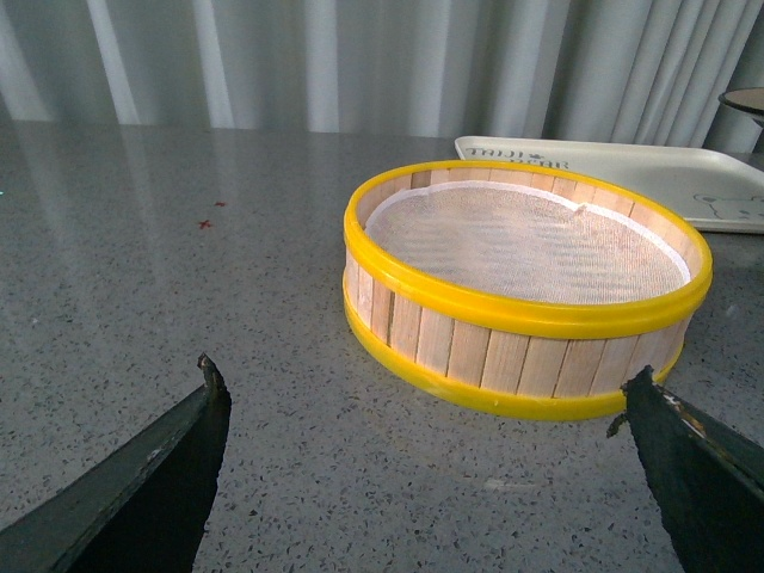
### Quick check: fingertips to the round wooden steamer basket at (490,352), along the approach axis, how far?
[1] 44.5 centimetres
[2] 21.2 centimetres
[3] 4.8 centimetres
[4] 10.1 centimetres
[4] 10.1 centimetres

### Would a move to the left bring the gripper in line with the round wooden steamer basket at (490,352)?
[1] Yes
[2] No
[2] No

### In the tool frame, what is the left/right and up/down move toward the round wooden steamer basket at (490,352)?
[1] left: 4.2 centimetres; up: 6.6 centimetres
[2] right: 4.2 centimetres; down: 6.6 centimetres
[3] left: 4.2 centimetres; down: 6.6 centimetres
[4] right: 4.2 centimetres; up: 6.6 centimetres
[2] right: 4.2 centimetres; down: 6.6 centimetres

